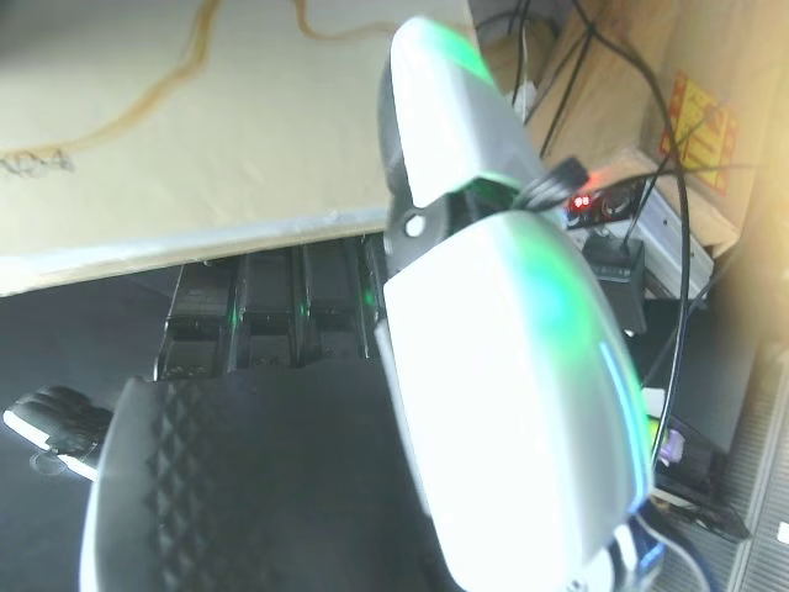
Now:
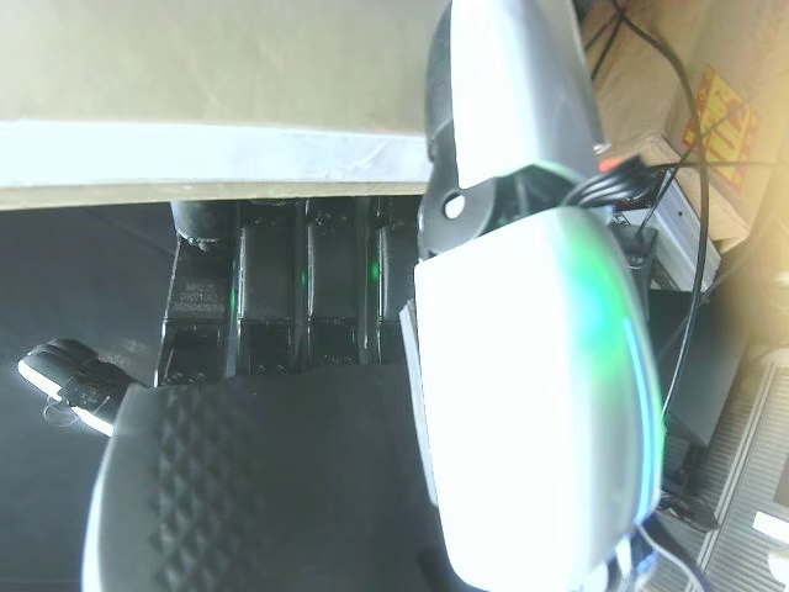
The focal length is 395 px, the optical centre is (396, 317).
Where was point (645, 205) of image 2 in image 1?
[627, 216]
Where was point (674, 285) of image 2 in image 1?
[669, 293]
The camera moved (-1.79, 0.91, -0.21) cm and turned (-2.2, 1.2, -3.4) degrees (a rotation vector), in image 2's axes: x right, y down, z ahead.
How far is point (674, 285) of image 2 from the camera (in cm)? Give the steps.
Match in image 1: (669, 293)
Lens distortion: too large to triangulate
Estimated depth ≈ 35.3 cm
